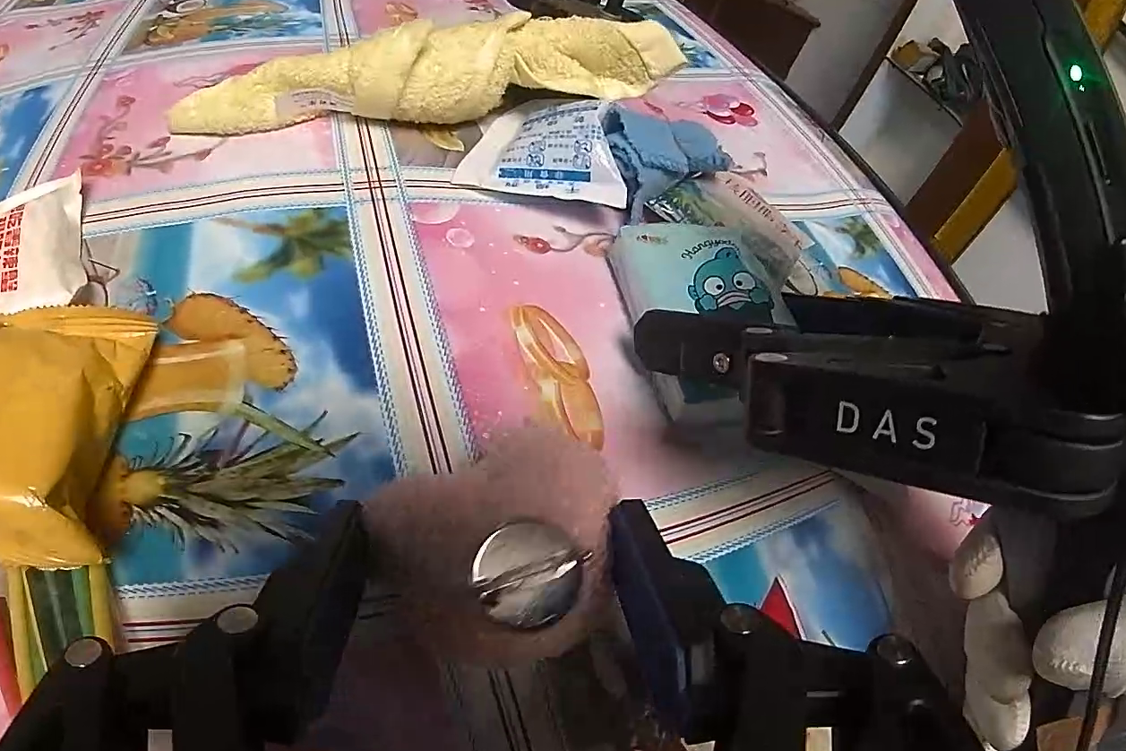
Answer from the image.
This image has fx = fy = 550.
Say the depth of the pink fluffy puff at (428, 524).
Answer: 4.3 in.
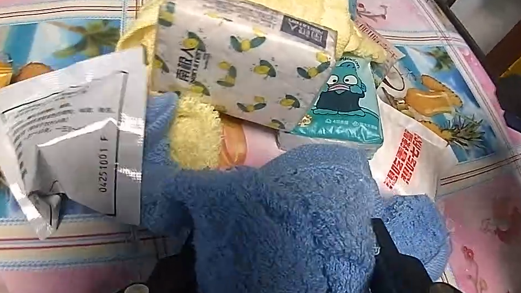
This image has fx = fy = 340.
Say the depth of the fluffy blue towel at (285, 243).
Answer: 3.7 in.
